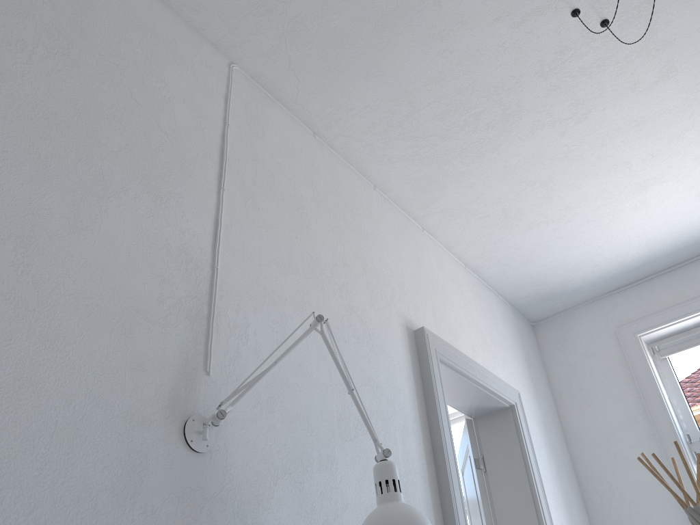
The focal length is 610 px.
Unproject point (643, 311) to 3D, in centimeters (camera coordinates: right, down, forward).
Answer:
(182, 27, 376)

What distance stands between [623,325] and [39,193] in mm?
3419

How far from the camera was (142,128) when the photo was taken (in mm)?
1788

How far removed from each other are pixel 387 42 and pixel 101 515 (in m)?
1.91

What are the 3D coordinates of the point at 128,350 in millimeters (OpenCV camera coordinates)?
(-517, 193, 1412)

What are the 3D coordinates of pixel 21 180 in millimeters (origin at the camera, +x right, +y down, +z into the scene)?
(-745, -197, 1376)

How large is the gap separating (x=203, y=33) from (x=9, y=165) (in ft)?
3.75

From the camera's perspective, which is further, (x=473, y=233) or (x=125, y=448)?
(x=473, y=233)

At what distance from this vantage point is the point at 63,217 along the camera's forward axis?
1.43 metres

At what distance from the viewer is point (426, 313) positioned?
286 centimetres

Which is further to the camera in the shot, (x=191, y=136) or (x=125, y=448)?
(x=191, y=136)

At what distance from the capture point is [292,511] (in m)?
1.61

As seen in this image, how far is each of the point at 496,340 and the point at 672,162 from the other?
1298 millimetres

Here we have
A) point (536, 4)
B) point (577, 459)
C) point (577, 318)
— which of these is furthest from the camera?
point (577, 318)

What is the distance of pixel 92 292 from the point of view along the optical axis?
1401 millimetres

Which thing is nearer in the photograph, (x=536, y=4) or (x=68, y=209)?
(x=68, y=209)

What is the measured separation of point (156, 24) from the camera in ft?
6.82

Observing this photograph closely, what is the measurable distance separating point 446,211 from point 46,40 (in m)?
2.07

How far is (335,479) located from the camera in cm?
181

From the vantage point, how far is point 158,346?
1.49 metres

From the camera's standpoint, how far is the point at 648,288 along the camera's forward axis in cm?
380

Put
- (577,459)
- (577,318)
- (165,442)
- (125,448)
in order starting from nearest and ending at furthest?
(125,448) → (165,442) → (577,459) → (577,318)

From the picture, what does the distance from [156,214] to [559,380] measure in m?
3.04
